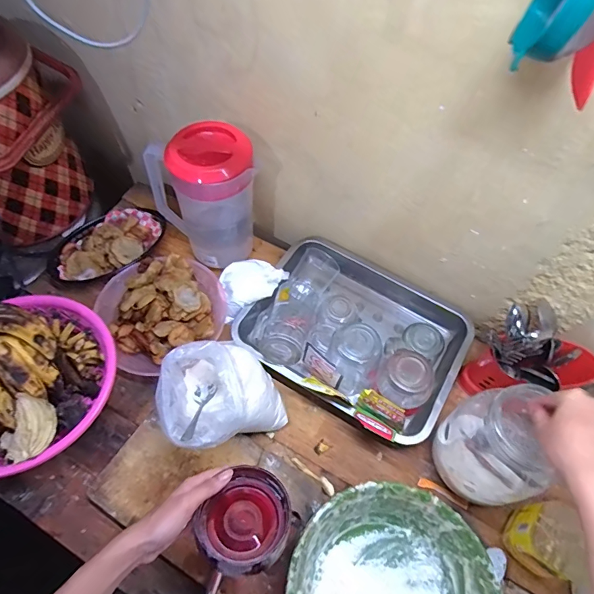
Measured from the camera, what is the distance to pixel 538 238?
545 mm

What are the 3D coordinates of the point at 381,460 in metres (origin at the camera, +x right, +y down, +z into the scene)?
(0.127, 0.245, 0.622)

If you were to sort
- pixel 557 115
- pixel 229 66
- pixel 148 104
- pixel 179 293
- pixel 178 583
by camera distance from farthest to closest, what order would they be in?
pixel 148 104, pixel 179 293, pixel 229 66, pixel 178 583, pixel 557 115

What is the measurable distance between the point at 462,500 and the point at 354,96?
577mm

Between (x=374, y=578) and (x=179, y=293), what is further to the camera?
(x=179, y=293)

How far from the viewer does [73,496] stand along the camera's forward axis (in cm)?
56.5

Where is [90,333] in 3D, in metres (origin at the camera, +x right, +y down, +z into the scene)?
(-0.318, 0.057, 0.639)

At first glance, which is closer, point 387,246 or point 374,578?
point 374,578

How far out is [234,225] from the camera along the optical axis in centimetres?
71.6

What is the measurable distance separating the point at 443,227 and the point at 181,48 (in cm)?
46.7

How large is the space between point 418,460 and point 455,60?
52.1 centimetres

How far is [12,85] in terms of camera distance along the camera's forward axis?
65.5cm

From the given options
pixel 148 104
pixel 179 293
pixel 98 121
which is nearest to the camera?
pixel 179 293

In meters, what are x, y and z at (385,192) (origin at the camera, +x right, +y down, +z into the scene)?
(0.128, -0.152, 0.613)

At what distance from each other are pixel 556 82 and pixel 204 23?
43.3cm

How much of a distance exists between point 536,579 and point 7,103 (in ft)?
3.377

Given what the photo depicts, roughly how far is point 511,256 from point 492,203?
9.1 cm

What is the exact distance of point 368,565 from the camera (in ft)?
1.792

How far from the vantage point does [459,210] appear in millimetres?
581

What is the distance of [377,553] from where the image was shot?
1.817ft

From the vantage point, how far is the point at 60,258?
73.6 cm

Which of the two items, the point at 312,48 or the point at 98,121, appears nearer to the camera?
the point at 312,48

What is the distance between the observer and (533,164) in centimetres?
47.6
